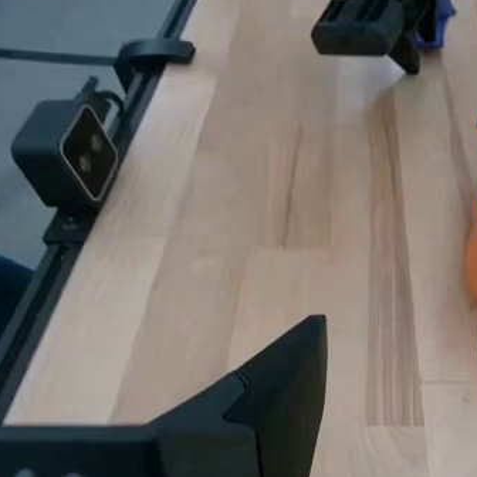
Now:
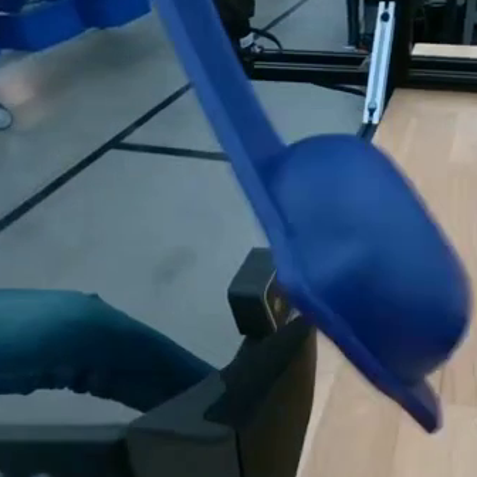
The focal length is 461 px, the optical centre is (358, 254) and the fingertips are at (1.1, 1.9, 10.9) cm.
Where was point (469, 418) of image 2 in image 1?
[316, 258]
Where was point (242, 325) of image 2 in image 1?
[44, 193]
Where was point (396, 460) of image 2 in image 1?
[240, 304]
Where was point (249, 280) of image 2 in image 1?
[38, 134]
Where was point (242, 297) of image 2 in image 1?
[31, 155]
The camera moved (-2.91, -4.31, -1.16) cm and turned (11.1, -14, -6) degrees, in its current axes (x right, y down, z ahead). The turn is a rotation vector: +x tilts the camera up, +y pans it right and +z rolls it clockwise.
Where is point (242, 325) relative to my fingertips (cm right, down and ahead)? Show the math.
In image 1: (44, 193)
Lens distortion: small
Corrected for the turn = (44, 193) rotated by (-11.1, 14, 6) degrees = (193, 262)
Shift in y = 262 - 325 = -63 px
Pixels from centre = 262 - 254 = 8 px
Depth = (focal length × move down - pixels from centre × move ahead) / shift = (461 × (-4.31) - 8 × (-1.16)) / (-63) = (-1986.91 - (-9.28)) / (-63) = -1977.63 / (-63) = 31.4 cm
Right of the camera = (x - centre x) × depth / focal length = (242 - 358) × 31.4 / 461 = -7.9 cm
Down from the camera = (y - centre y) × depth / focal length = (325 - 254) × 31.4 / 461 = 4.8 cm
From the fingertips = (right, down, depth) - fingertips = (-7.9, 4.8, 31.4) - (1.1, 1.9, 10.9) = (-9.0, 2.9, 20.5) cm
If I closed now, would that point be between the fingertips? no
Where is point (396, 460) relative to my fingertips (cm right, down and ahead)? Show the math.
In image 1: (240, 304)
Lens distortion: small
Corrected for the turn = (240, 304) rotated by (-11.1, 14, 6) degrees = (344, 387)
Shift in y = 387 - 460 = -73 px
Pixels from centre = 387 - 254 = 133 px
Depth = (focal length × move down - pixels from centre × move ahead) / shift = (461 × (-4.31) - 133 × (-1.16)) / (-73) = (-1986.91 - (-154.28)) / (-73) = -1832.63 / (-73) = 25.1 cm
Right of the camera = (x - centre x) × depth / focal length = (396 - 358) × 25.1 / 461 = 2.1 cm
Down from the camera = (y - centre y) × depth / focal length = (460 - 254) × 25.1 / 461 = 11.2 cm
From the fingertips = (right, down, depth) - fingertips = (2.1, 11.2, 25.1) - (1.1, 1.9, 10.9) = (1.0, 9.3, 14.2) cm
If I closed now, would that point be between the fingertips? no
